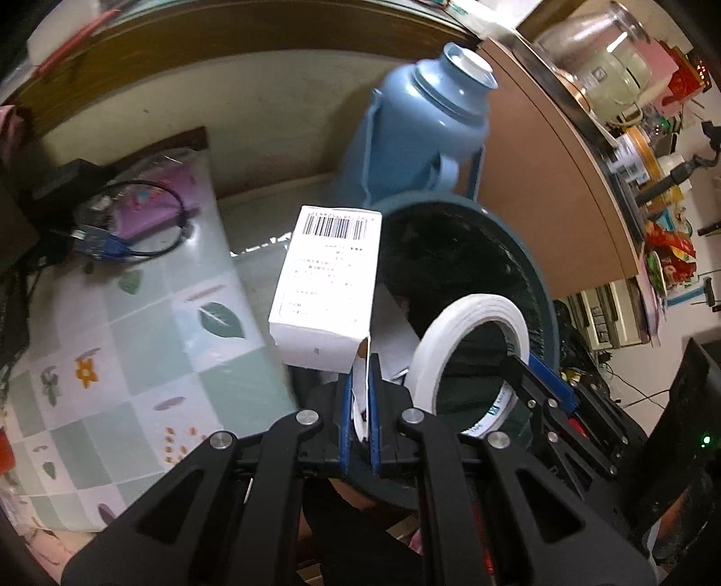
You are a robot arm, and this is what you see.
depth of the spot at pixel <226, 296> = 30.6 cm.
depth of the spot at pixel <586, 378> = 58.7 cm.
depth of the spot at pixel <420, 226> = 24.9 cm.
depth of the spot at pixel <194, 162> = 31.7 cm.
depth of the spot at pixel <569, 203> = 28.1 cm.
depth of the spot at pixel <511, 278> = 27.6 cm.
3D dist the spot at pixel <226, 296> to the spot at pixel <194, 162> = 20.8 cm.
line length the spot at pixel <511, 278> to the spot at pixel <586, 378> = 65.4 cm.
